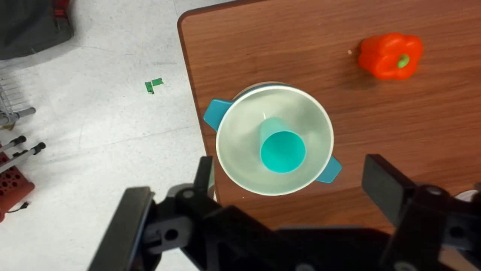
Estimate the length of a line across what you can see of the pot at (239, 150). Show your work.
True span ≈ 12.4 cm
Edge pixels: (216, 153), (331, 123)
Span in the image = √((331 - 216)² + (153 - 123)²) = 119 px
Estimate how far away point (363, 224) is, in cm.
39.6
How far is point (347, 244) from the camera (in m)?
0.09
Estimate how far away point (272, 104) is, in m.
0.34
